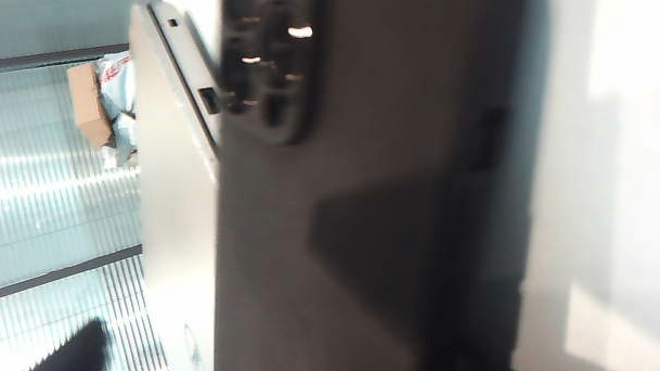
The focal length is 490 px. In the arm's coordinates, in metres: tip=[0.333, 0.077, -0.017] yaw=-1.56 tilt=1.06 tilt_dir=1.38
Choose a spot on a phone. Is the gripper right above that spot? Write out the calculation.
Phone: at (372, 16)
Spot straight below the gripper: (332, 314)
Offset right in the image: about 0.004 m
Offset up in the image: about 0.060 m
Image right, in the arm's axes = (cos(yaw), sin(yaw)) = (cos(-1.56), sin(-1.56)) = (0.011, -1.000)
Image up, in the arm's axes = (-sin(yaw), cos(yaw)) = (1.000, 0.011)
Move = offset right * image right + offset up * image up = 0.004 * (0.011, -1.000) + 0.060 * (1.000, 0.011) = (0.060, -0.003) m
Goal = tip + move = (0.333, 0.077) + (0.060, -0.003) = (0.393, 0.074) m
Distance to move = sqrt(0.060^2 + (-0.003)^2) = 0.060 m
Lined up (within 0.02 m)? 0.060 >= 0.02, so no
